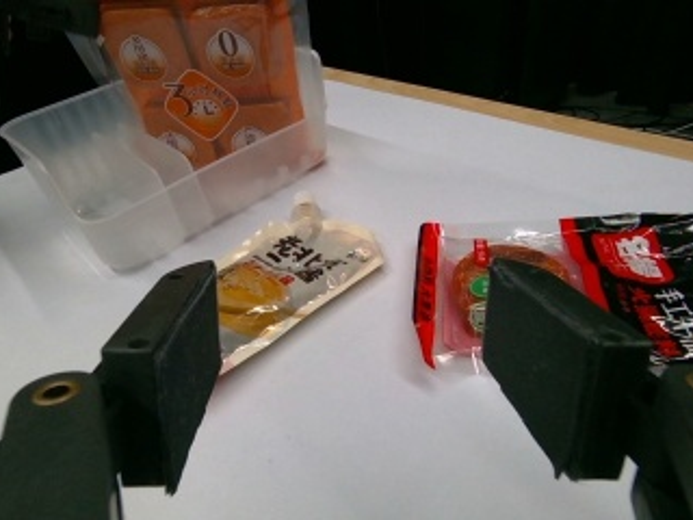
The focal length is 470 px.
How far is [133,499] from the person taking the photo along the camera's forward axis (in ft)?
0.67

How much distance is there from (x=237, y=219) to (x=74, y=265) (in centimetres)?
12.9

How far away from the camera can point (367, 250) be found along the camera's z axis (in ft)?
1.01

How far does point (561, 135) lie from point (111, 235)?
37.3cm

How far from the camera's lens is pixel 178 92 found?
388 mm

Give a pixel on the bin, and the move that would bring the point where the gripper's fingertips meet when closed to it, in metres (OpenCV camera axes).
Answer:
(124,180), offset (-0.209, -0.081, 0.314)

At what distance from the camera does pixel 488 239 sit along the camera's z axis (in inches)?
11.20

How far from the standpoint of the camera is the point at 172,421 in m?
0.07

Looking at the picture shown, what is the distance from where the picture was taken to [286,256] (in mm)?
315

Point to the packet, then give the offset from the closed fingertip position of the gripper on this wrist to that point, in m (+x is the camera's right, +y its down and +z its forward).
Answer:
(637,287), offset (0.147, 0.007, 0.137)

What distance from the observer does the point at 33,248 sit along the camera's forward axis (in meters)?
0.38

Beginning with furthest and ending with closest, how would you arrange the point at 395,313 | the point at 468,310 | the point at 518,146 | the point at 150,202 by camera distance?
the point at 518,146 → the point at 150,202 → the point at 395,313 → the point at 468,310

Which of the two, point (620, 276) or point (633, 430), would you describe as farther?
point (620, 276)

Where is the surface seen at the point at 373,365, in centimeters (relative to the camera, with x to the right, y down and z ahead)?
(1.4, 5.5, 24.9)

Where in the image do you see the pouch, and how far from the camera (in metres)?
[293,269], 0.297 metres

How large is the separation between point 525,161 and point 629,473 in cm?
26.0

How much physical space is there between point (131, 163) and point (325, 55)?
4.058 ft

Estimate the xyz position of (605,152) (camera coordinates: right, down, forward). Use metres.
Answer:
(0.205, -0.085, 0.388)

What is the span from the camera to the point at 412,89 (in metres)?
0.60

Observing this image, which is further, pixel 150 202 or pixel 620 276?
pixel 150 202
